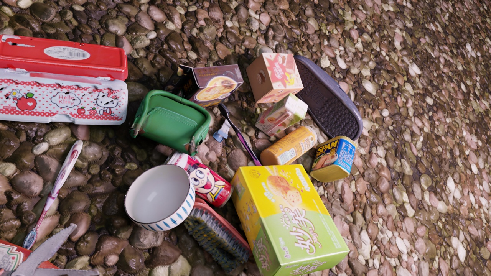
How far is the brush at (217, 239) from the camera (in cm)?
64.6
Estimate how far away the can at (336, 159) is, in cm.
82.9
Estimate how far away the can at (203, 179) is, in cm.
66.3
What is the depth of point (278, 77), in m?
0.799
